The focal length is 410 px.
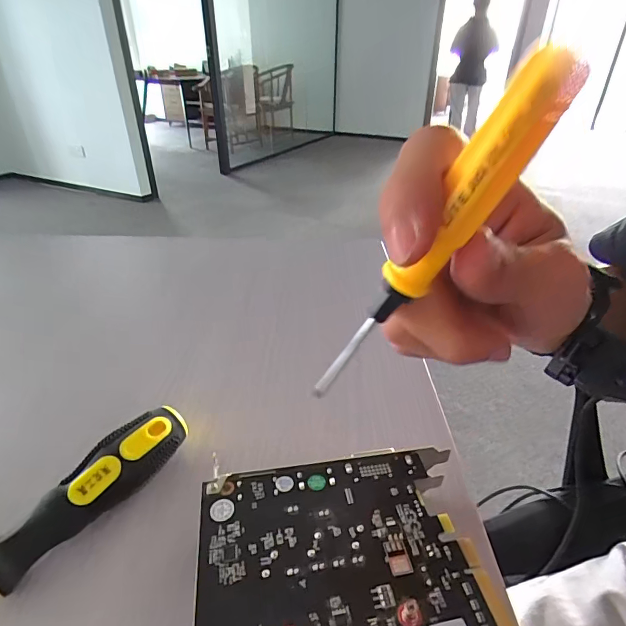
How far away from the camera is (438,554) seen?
165 mm

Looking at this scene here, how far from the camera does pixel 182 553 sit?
0.20 meters

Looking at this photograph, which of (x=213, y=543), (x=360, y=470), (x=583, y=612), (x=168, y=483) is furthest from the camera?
(x=583, y=612)

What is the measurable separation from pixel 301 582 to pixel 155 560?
0.276 feet

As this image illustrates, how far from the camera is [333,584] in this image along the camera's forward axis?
0.15 m

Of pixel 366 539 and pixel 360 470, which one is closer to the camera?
pixel 366 539

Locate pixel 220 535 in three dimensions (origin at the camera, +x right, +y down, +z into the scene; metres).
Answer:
(-0.038, 0.092, 0.170)

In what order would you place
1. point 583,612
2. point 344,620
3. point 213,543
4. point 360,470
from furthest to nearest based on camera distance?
point 583,612 > point 360,470 > point 213,543 > point 344,620

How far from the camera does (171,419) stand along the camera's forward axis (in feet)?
0.77

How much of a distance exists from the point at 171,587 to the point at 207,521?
44 mm

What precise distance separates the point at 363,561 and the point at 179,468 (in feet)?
0.42

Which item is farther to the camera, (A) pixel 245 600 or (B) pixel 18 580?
(B) pixel 18 580

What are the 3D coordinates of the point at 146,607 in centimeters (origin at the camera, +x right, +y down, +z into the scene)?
(-7.4, 13.1, 18.4)

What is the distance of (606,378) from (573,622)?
214mm

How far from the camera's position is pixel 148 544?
0.20 metres

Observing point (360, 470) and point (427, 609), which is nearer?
point (427, 609)

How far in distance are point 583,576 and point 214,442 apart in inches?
13.07

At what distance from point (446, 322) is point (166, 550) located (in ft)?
0.57

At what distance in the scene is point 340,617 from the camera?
145 mm

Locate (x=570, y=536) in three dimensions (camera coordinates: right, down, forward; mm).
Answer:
(247, 214, 396)

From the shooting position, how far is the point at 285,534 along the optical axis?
0.17 meters

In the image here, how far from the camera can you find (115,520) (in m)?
0.21

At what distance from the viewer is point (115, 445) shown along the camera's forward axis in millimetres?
215
